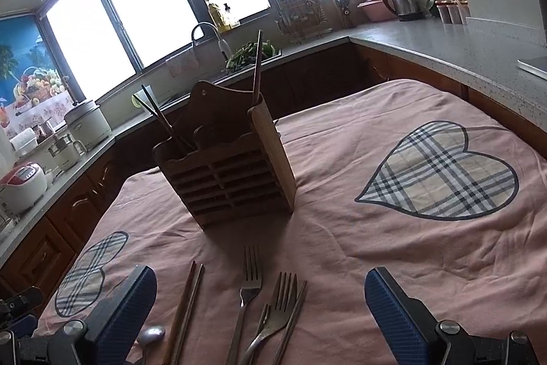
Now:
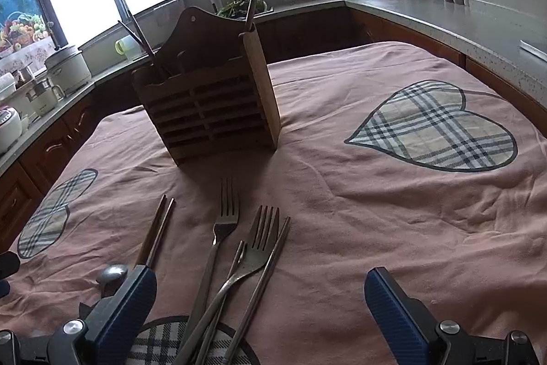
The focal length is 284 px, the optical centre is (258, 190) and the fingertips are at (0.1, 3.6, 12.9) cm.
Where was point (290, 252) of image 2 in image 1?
[308, 312]
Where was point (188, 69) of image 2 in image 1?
[205, 146]
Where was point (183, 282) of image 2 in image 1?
[216, 342]
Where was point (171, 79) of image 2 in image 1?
[190, 155]
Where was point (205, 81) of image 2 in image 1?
[222, 157]
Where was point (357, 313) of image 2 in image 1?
[364, 363]
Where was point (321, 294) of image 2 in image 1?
[334, 348]
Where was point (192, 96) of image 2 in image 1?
[211, 169]
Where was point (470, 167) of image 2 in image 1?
[471, 213]
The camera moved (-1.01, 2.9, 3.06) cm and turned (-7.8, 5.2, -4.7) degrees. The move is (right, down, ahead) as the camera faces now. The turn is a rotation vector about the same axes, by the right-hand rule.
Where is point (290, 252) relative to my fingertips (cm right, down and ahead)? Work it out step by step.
Same point in image 1: (308, 312)
Lens distortion: too large to triangulate
Depth ≈ 21.4 cm
Right of the camera ≈ 2.5 cm
Down from the camera ≈ 4.8 cm
From the fingertips = (right, down, depth) - fingertips = (2.5, 4.8, 21.4) - (0.1, 3.6, 12.9) = (2.4, 1.2, 8.5) cm
Would the fingertips close on that exact spot? no
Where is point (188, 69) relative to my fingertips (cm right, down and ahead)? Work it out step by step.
Same point in image 1: (205, 146)
Lens distortion: too large to triangulate
Depth ≈ 28.5 cm
Right of the camera ≈ -7.7 cm
Down from the camera ≈ -13.2 cm
From the fingertips = (right, down, depth) - fingertips = (-7.7, -13.2, 28.5) - (0.1, 3.6, 12.9) = (-7.8, -16.8, 15.6) cm
Would the fingertips close on that exact spot? no
